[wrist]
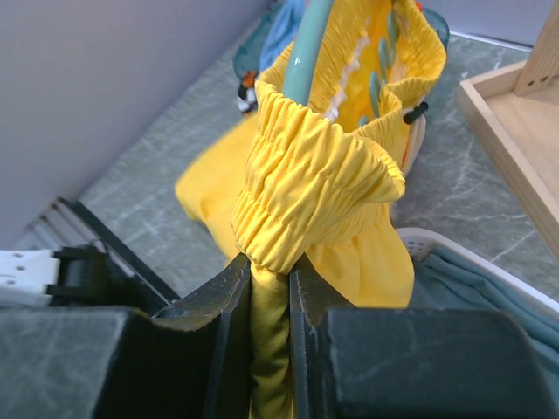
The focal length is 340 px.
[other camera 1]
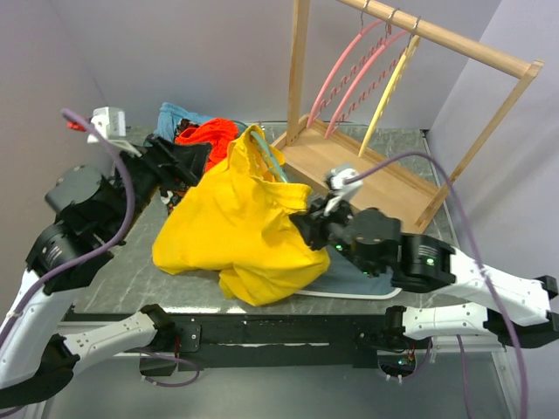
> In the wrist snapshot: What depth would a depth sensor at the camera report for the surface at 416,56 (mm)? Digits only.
271
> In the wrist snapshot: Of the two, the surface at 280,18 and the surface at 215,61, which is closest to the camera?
surface at 280,18
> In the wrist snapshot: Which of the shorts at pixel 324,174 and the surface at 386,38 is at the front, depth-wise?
shorts at pixel 324,174
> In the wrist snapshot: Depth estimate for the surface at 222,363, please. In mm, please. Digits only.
64
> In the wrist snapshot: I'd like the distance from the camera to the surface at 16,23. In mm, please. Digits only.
526
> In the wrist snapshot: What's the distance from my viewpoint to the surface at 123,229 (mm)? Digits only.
642
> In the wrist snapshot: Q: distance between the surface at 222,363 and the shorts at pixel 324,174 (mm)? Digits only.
62
